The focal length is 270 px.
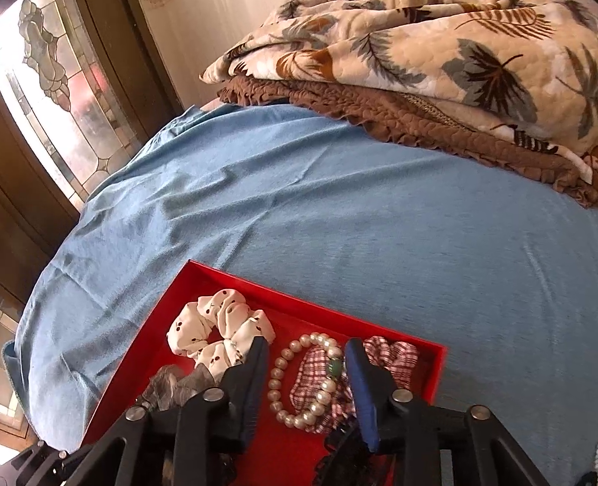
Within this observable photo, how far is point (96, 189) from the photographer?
500 millimetres

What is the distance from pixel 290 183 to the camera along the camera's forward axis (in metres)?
0.34

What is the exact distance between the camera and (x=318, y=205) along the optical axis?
1.013 feet

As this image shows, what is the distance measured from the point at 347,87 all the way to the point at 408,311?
374 millimetres

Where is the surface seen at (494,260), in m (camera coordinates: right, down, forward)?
(0.202, 0.012, 0.221)

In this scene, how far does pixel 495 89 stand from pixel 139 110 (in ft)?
3.56

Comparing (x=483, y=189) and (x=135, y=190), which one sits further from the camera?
(x=135, y=190)

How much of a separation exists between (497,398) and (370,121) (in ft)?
1.36

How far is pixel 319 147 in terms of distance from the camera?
39.7 cm

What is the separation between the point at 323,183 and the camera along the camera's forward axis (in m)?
0.33

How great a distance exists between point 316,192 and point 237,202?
0.10 metres

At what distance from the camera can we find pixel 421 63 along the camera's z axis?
10.83 inches

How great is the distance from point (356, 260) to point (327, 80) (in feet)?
1.03

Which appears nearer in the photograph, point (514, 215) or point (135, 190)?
point (514, 215)

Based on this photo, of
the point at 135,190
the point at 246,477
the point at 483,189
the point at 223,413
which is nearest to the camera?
the point at 223,413

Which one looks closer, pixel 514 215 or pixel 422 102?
pixel 514 215

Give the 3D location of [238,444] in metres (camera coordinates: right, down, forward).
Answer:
(-0.017, 0.054, 0.055)

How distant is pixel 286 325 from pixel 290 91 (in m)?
0.46

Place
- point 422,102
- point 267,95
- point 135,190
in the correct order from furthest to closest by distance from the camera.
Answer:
point 267,95 > point 135,190 > point 422,102

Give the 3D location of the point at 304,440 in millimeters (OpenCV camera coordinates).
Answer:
(3, 139, 150)

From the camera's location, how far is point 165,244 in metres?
0.31

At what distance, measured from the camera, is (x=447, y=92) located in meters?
0.28

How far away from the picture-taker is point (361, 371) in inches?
3.48
